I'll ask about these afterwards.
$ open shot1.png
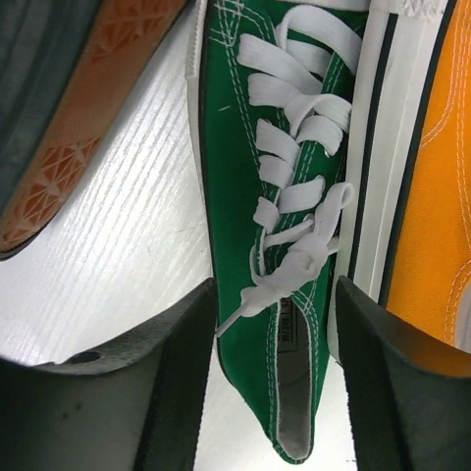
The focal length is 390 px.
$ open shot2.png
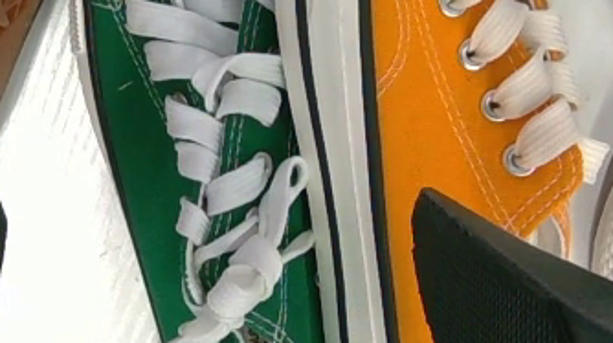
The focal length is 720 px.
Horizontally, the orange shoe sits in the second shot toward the right.
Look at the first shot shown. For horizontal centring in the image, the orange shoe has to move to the left.
